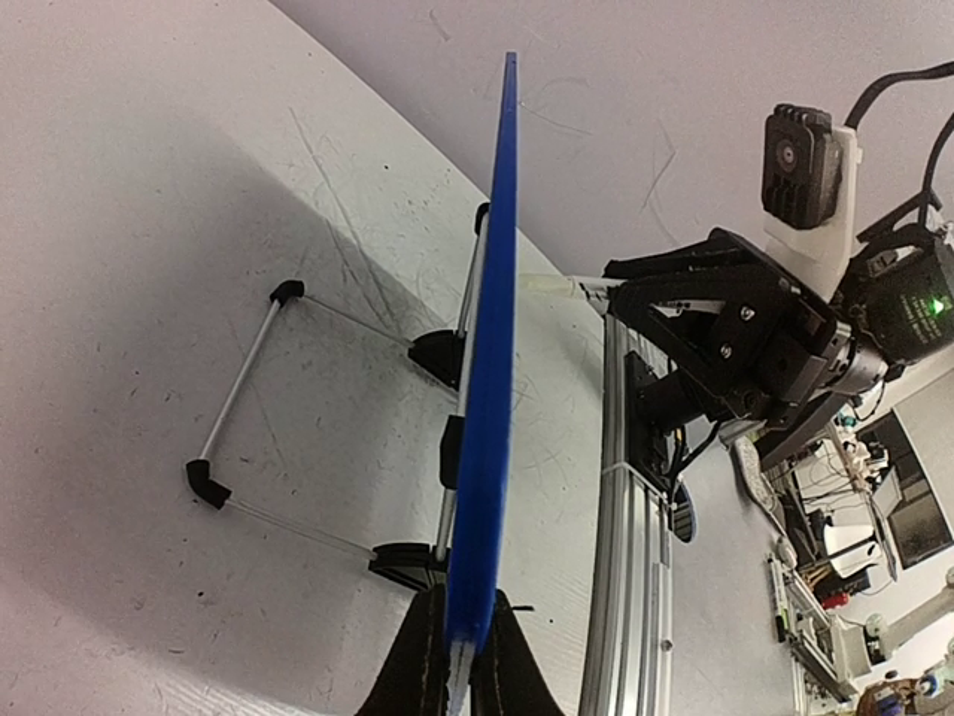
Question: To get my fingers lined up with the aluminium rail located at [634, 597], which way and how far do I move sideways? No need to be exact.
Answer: Right by 146 mm.

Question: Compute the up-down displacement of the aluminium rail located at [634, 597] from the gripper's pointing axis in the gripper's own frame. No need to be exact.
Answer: Down by 273 mm.

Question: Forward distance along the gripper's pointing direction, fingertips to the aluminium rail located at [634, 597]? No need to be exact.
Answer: ~195 mm.

